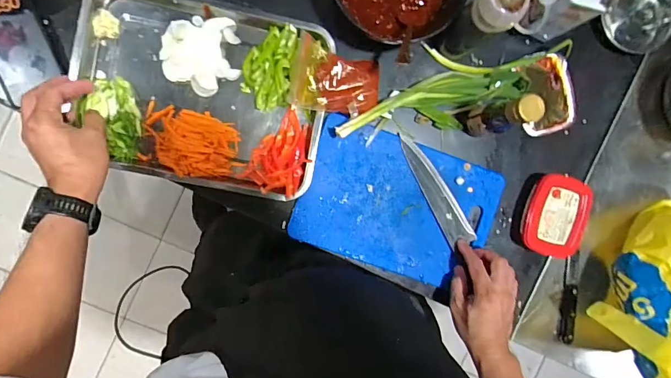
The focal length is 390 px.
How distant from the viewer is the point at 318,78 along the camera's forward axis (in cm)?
53.7

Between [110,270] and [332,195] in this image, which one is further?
[110,270]

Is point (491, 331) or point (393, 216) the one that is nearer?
point (491, 331)

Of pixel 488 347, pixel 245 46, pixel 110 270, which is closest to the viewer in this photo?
pixel 488 347

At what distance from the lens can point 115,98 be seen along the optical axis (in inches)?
20.99

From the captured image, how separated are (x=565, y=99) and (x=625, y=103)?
111 mm

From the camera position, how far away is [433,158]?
59.5 cm

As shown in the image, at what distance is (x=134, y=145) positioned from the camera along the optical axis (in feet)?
1.795

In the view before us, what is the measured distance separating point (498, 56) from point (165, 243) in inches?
46.59

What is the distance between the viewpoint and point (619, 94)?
62.8 centimetres

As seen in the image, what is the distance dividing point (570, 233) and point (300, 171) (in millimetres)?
422

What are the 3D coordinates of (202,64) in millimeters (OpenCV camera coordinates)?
(-187, -175, 545)

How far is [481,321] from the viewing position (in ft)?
1.725

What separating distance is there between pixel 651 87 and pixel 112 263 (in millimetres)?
1508

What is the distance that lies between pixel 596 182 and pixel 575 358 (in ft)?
0.938

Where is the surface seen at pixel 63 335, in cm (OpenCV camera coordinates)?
(-25.2, 13.6, 36.0)

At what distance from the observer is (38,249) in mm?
363

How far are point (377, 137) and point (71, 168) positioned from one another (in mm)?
389

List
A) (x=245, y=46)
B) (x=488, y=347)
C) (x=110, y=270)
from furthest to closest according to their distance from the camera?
(x=110, y=270)
(x=245, y=46)
(x=488, y=347)

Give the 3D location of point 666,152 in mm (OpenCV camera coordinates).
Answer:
(556, -61, 649)

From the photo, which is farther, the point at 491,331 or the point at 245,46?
the point at 245,46

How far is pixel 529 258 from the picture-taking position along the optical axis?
2.042ft

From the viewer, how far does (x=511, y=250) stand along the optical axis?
0.616 metres
